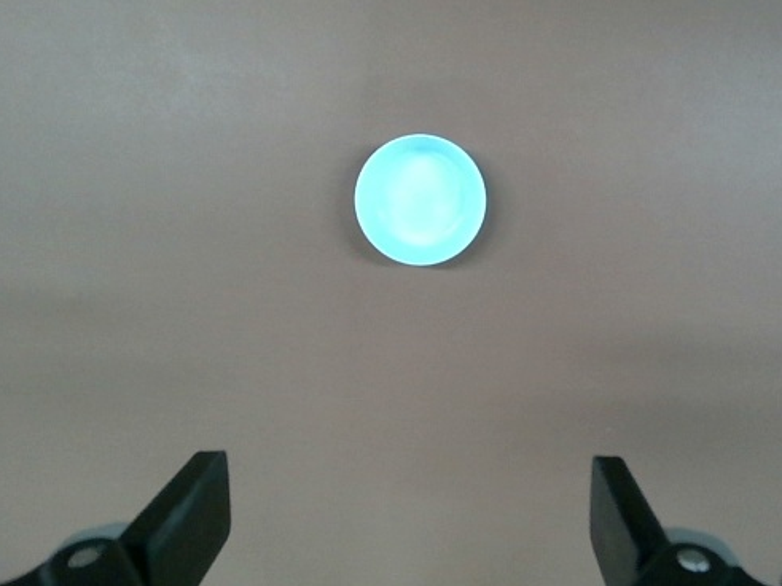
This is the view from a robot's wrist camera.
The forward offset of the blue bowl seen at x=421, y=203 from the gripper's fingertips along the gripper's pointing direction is 43.8 cm.
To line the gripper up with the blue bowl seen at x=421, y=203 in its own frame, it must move 4.9 cm up.
